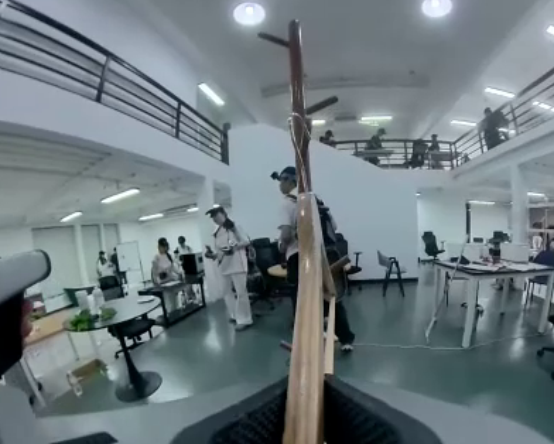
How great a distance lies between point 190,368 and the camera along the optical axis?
1.82m

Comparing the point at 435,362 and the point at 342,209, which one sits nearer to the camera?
the point at 435,362

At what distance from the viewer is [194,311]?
3.71m

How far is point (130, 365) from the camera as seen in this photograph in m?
1.49

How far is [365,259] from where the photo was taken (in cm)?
439.8

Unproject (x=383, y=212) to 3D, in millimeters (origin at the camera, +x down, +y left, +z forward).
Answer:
(-280, -2375, 4492)

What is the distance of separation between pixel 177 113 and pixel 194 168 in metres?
1.10

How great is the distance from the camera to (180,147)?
3.74 metres

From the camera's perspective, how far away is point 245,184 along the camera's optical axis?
5.08m

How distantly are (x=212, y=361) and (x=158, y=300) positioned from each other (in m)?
0.87

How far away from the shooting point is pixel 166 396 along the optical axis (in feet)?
4.49

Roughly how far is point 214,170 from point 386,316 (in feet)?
14.32

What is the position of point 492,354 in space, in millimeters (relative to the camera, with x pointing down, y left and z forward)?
(1165, -2062, 1153)

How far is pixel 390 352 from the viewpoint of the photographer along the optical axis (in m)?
1.66

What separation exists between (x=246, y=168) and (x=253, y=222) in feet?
4.22

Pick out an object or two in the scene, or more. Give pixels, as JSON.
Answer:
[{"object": "hanger", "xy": [304, 331]}, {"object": "stand", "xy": [274, 43]}]

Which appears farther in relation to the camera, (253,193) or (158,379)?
(253,193)

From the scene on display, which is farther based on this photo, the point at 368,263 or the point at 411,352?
the point at 368,263
